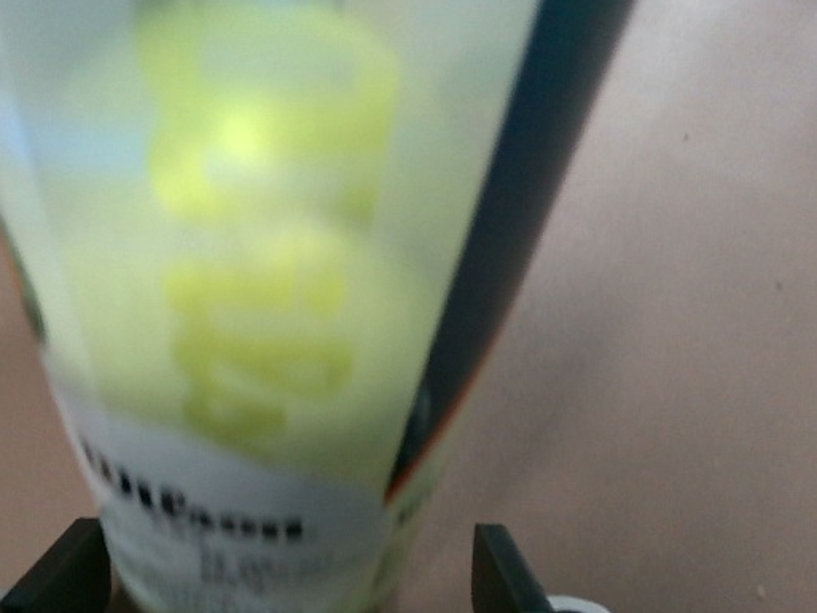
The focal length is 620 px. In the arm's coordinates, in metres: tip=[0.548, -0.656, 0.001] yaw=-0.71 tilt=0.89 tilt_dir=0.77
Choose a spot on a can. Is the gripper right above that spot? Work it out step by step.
Can: at (281, 543)
Going straight down, the gripper lands at: (291, 571)
Error right in the picture ≈ -0.005 m
Error up in the picture ≈ -0.027 m (measured in the arm's xy plane; from this camera angle, the point appears above the landing spot)
Picture right, in the arm's axes = (cos(yaw), sin(yaw)) = (cos(-0.71), sin(-0.71)) = (0.758, -0.652)
Picture up, in the arm's axes = (-sin(yaw), cos(yaw)) = (0.652, 0.758)
Move = error right × picture right + error up × picture up = -0.005 × (0.758, -0.652) + (-0.027) × (0.652, 0.758) = (-0.021, -0.017) m
New position = tip + move = (0.548, -0.656) + (-0.021, -0.017) = (0.527, -0.673) m
Distance to move = √((-0.021)² + (-0.017)²) = 0.027 m
Lined up (within 0.02 m)? 0.027 ≥ 0.02, so no
